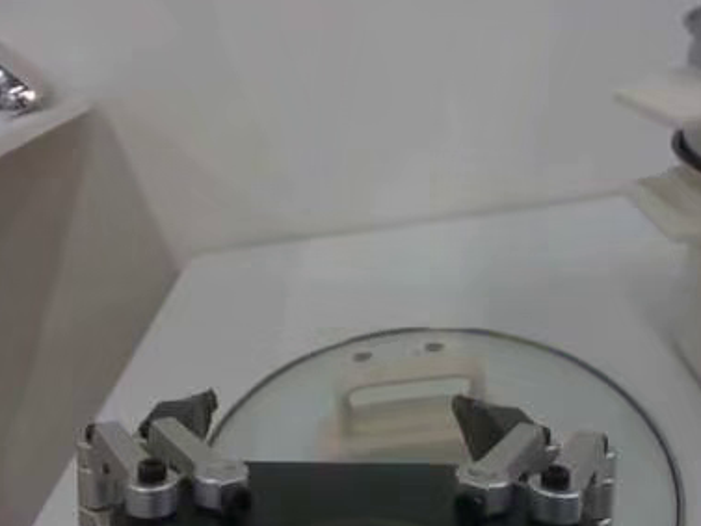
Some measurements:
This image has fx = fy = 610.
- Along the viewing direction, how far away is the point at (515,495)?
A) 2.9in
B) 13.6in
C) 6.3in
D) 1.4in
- C
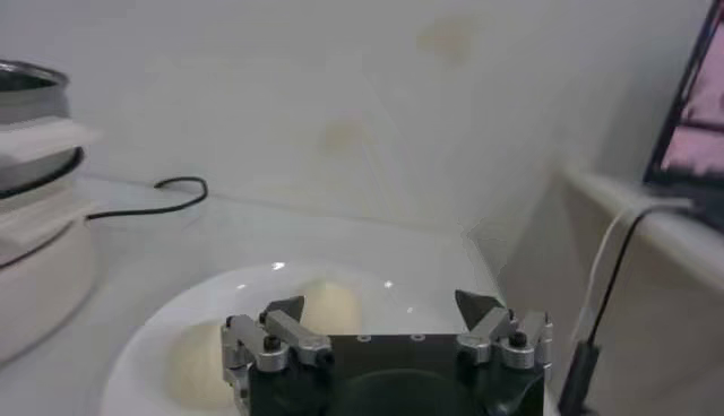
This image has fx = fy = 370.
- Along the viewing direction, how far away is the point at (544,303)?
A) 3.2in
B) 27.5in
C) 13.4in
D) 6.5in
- B
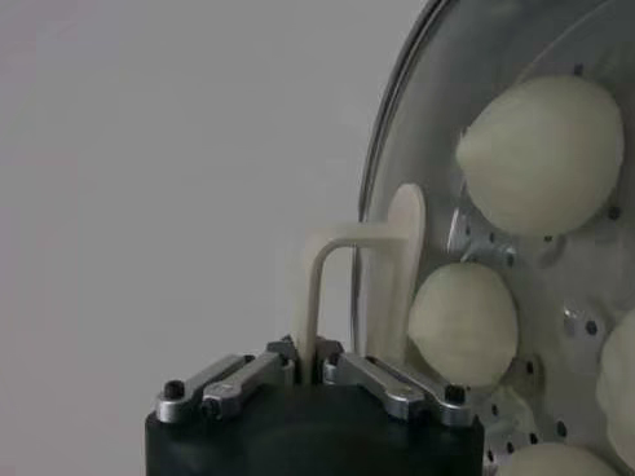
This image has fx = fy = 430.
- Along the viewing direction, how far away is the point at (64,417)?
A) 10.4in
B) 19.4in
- B
